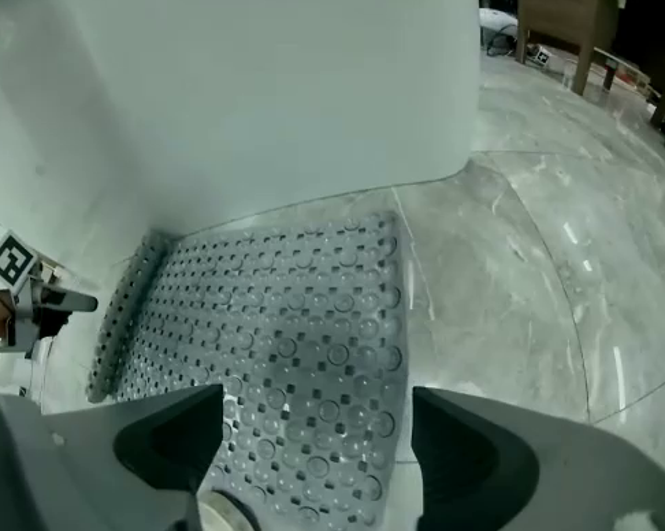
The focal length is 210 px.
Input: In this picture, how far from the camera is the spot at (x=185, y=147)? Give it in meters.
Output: 0.240 m.
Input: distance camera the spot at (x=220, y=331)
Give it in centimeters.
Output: 23.6 cm.
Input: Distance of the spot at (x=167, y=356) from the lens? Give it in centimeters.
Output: 23.6 cm.
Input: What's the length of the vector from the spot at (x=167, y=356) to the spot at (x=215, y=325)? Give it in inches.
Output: 4.1 in.
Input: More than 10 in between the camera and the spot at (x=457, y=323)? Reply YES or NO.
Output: NO.
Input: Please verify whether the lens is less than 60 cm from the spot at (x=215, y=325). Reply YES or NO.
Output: YES.
